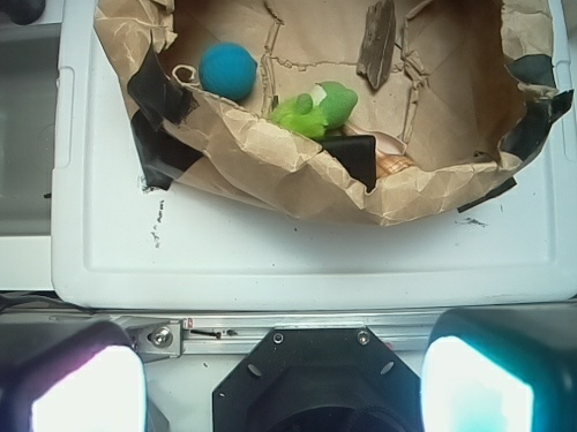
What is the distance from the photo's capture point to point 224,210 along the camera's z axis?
0.272 metres

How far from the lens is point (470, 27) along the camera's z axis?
0.878 feet

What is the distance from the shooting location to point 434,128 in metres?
0.280

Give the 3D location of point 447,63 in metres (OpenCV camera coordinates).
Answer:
(0.117, -0.112, 0.278)

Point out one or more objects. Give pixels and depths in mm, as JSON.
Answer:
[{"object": "ball", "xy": [227, 70], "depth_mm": 257}]

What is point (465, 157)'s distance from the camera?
27.4 centimetres

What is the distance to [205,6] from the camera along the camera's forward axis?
279 millimetres

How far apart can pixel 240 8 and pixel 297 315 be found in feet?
0.764

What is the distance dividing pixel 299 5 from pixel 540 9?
6.47 inches

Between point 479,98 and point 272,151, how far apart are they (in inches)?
6.92

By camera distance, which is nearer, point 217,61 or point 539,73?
point 539,73

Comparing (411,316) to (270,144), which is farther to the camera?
(411,316)

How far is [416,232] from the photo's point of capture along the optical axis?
0.910 feet

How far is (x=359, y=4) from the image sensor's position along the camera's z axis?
0.927ft

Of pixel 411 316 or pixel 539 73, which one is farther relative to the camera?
pixel 411 316

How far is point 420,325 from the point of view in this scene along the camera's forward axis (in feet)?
0.907

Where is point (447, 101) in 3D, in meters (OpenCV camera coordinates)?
(0.116, -0.083, 0.278)

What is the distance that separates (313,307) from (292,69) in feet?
0.571
